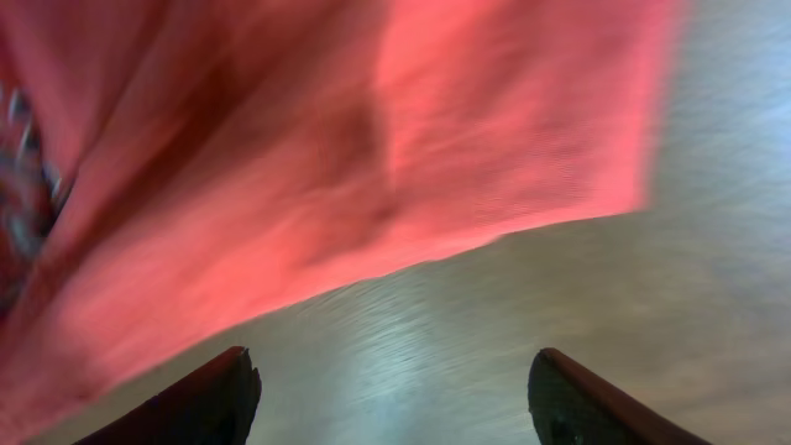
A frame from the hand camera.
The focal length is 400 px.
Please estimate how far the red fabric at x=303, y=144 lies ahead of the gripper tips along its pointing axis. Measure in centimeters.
around 10.1 cm
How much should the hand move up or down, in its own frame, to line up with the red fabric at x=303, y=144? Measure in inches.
up 1.2 in
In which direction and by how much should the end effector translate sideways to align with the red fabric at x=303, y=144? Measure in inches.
left 1.5 in
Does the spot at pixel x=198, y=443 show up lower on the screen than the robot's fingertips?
yes
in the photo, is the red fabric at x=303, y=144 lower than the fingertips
no
